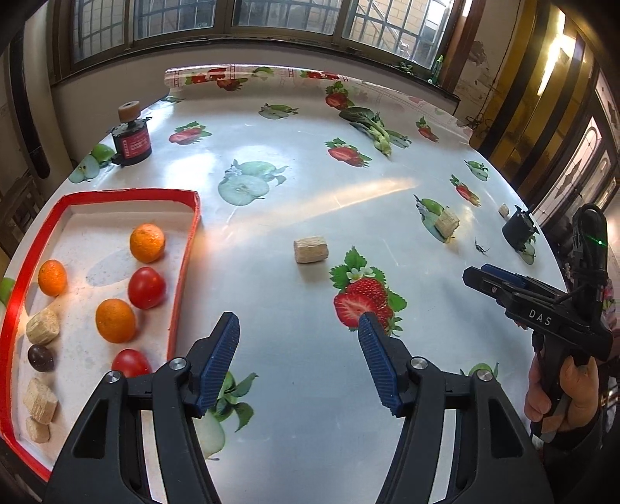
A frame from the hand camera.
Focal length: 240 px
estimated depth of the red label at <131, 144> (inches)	9.9
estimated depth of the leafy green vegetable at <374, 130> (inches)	16.2
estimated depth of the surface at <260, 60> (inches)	36.5
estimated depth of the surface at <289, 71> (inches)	15.7
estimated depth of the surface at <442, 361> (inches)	7.1
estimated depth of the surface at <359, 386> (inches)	6.4
